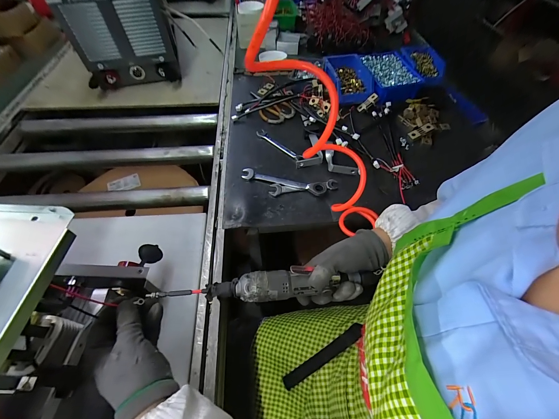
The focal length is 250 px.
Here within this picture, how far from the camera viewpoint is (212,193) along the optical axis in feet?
1.936

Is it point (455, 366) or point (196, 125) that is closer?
point (455, 366)

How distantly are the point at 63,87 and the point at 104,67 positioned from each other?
7.05 inches

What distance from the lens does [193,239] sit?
1.728ft

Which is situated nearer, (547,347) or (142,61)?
(547,347)

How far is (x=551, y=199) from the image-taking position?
0.157 meters

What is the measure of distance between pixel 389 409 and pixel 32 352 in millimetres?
412

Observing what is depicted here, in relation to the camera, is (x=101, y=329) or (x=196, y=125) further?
(x=196, y=125)

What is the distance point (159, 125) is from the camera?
78.3 cm

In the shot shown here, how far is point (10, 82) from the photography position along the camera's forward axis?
33.58 inches

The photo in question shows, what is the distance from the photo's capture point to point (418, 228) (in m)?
0.297

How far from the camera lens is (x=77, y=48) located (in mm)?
699

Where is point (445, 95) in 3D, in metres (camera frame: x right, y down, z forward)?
(0.520, -0.355, 0.793)

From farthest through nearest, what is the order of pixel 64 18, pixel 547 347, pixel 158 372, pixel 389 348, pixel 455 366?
1. pixel 64 18
2. pixel 158 372
3. pixel 389 348
4. pixel 455 366
5. pixel 547 347

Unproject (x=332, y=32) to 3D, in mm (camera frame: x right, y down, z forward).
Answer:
(196, -655, 937)

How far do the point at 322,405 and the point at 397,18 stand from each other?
4.239ft

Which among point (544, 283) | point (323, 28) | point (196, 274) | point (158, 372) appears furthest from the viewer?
point (323, 28)

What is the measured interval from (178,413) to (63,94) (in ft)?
3.166

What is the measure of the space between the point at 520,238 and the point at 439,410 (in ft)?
0.402

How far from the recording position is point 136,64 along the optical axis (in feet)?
2.531

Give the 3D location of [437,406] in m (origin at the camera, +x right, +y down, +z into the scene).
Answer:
(0.103, 0.128, 0.165)

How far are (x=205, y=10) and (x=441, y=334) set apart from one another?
151.7 centimetres

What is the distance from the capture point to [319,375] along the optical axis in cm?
48.5
